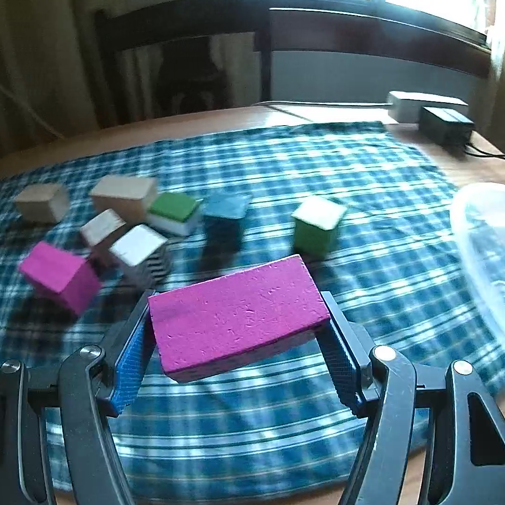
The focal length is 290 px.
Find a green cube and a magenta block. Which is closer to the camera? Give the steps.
Green cube: at (317, 217), depth ≈ 19.7 cm
Magenta block: at (218, 325), depth ≈ 8.8 cm
Compare the depths: 8.8 < 19.7
Closer: magenta block
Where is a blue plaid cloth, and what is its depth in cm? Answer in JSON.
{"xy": [267, 429], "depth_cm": 12.1}
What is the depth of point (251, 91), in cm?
63.5
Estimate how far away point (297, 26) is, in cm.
58.0
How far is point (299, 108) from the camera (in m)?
0.438
